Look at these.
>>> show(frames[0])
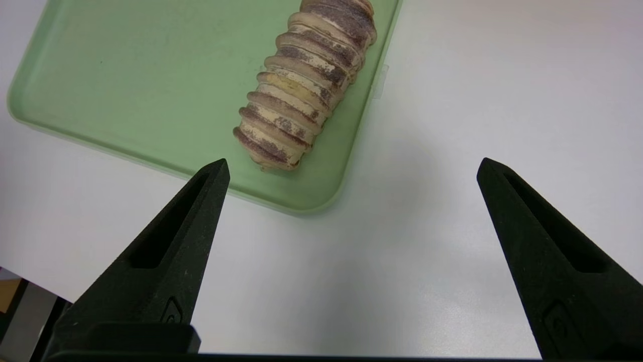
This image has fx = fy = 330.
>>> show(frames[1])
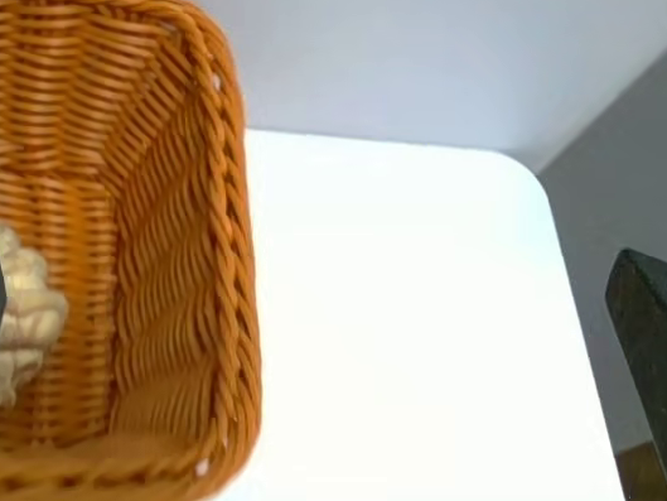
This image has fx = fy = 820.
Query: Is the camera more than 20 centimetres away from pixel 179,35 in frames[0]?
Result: Yes
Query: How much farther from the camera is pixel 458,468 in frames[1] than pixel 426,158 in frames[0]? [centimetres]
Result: 11.0 centimetres
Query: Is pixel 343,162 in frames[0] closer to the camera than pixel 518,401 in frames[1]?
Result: Yes
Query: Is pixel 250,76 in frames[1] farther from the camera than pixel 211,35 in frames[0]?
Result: Yes
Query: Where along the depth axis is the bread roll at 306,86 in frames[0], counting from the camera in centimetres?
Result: 23.9 centimetres
